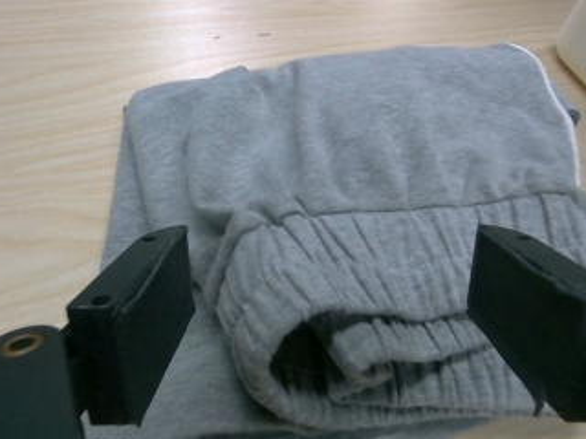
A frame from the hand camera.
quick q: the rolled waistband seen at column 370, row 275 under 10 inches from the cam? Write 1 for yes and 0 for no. 1
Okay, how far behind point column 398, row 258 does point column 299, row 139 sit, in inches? About 1.1 inches
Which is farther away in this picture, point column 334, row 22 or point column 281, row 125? Point column 334, row 22
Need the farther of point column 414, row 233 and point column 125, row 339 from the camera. Point column 414, row 233
